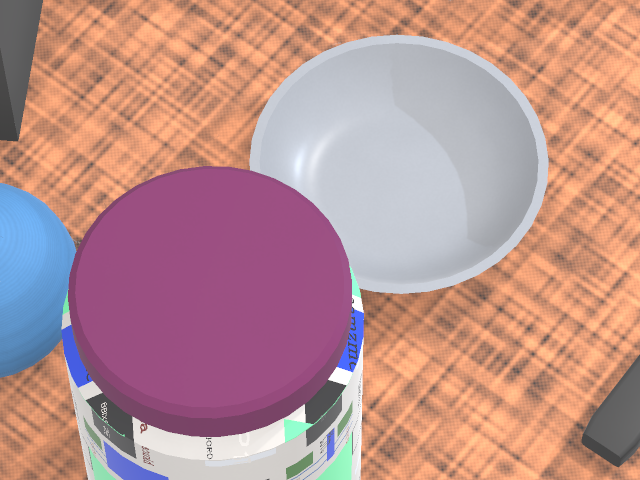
Quick one: depth of the bowl at (408, 158)? Give it in inches. Return JSON.
Answer: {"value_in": 33.5}
camera to the jar at (215, 334) longer than camera to point (373, 246)? Return JSON.
Answer: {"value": false}
For this image, is point (269, 232) less than 10 in away from the camera? Return JSON.
Answer: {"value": false}
Please tell me the depth of point (539, 400) as seen from the camera. Give it in inches. Return JSON.
Answer: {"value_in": 32.2}
So how far away from us is point (293, 58) in this picture? Give it in inches. Return JSON.
Answer: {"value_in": 34.4}
I'm wondering how far point (373, 246) is from the bowl at (408, 158). Give it in inches. Return JSON.
Answer: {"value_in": 1.3}
Where along the depth axis is point (585, 282), counting from the camera? Give it in inches. Return JSON.
Answer: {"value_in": 32.9}
What distance is point (292, 175) from the camera at? Give it in inches. Return JSON.
Answer: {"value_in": 33.3}
